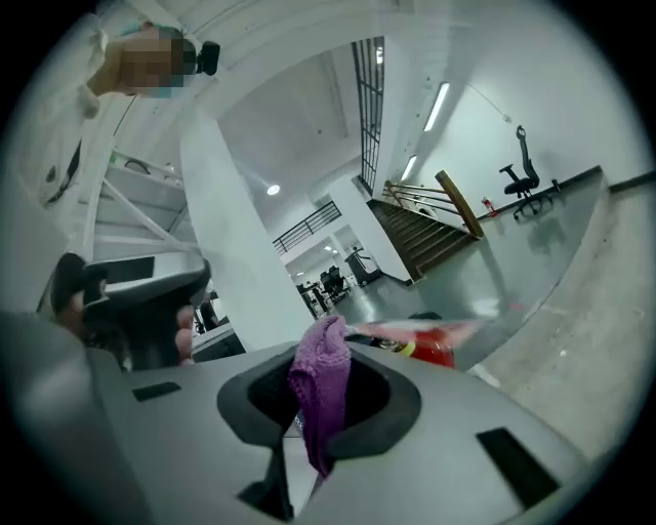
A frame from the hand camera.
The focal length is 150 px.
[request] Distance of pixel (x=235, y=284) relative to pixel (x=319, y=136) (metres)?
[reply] 6.584
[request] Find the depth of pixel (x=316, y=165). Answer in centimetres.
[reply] 601.9
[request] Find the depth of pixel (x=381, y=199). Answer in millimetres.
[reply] 5063
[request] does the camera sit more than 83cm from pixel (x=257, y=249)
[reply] no
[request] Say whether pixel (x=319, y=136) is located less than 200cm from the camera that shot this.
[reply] no
